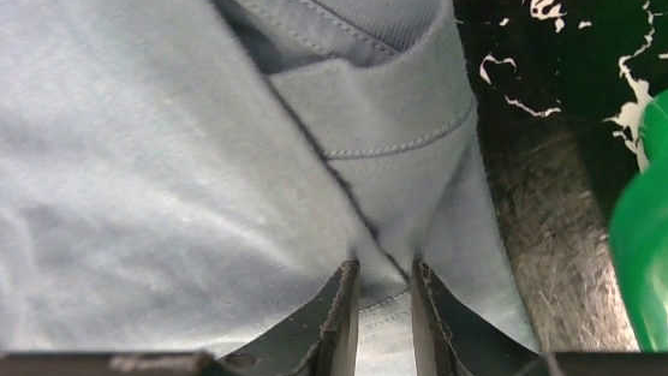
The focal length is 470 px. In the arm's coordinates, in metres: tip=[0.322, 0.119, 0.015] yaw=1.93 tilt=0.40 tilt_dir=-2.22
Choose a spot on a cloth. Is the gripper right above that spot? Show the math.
Cloth: at (238, 105)
Going straight down, the gripper lands at: (384, 271)
Gap right in the image ≈ -0.039 m
Gap up in the image ≈ 0.053 m
Image right, in the arm's axes = (cos(yaw), sin(yaw)) = (cos(1.93), sin(1.93)) = (-0.352, 0.936)
Image up, in the arm's axes = (-sin(yaw), cos(yaw)) = (-0.936, -0.352)
Move = gap right * image right + gap up * image up = -0.039 * (-0.352, 0.936) + 0.053 * (-0.936, -0.352) = (-0.036, -0.055) m
New position = tip + move = (0.322, 0.119) + (-0.036, -0.055) = (0.286, 0.064) m
Length of the move = sqrt((-0.036)^2 + (-0.055)^2) = 0.066 m
Lined up (within 0.02 m)? 0.066 >= 0.02, so no
